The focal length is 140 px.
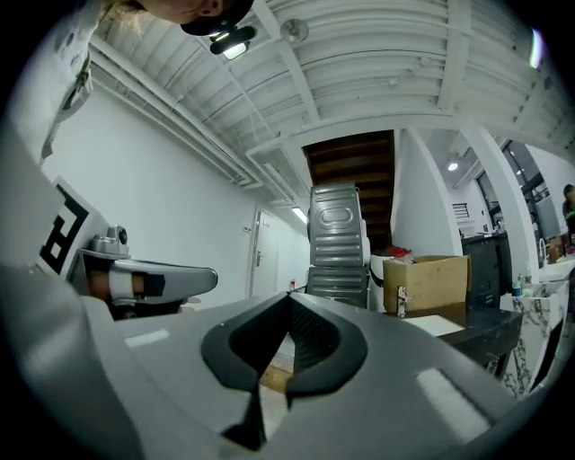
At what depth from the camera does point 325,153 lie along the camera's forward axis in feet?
5.650

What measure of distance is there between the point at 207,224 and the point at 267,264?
1.628 m

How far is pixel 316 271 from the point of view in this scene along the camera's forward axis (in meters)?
1.159

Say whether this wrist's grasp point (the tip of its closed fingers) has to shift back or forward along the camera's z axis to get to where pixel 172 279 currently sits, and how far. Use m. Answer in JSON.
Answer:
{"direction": "back", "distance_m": 0.027}

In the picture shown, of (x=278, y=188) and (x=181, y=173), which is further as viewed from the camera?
(x=278, y=188)

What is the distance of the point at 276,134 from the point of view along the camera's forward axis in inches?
66.30

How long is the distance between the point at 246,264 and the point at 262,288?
0.724 m

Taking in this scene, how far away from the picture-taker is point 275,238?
3349mm

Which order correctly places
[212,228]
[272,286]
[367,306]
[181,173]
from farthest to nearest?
1. [272,286]
2. [212,228]
3. [181,173]
4. [367,306]

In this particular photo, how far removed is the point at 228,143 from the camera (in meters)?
1.784

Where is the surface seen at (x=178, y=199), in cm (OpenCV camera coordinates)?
(-137.3, -35.0, 139.1)

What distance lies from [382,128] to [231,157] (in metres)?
1.958

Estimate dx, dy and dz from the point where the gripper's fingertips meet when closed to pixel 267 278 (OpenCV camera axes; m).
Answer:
(-0.485, 1.092, 2.814)

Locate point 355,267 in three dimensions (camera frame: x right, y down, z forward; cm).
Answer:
(54.9, 32.6, 103.9)

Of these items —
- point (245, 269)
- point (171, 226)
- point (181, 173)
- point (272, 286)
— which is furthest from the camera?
point (272, 286)

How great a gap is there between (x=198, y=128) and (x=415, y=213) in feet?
9.133

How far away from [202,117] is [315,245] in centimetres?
213.4

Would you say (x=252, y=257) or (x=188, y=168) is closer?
(x=188, y=168)

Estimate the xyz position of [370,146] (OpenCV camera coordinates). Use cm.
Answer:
(109.2, -109.1, 150.2)

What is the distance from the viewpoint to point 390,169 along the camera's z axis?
1607 mm

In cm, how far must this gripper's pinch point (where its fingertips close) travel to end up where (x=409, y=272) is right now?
95.6

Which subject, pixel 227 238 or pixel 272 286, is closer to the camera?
pixel 227 238

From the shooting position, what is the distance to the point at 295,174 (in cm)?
248.1

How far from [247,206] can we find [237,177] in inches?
23.53

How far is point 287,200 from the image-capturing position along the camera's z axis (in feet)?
9.989

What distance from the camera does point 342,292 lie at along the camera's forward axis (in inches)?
40.31

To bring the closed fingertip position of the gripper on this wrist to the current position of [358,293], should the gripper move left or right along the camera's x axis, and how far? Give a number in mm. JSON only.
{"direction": "right", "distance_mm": 574}
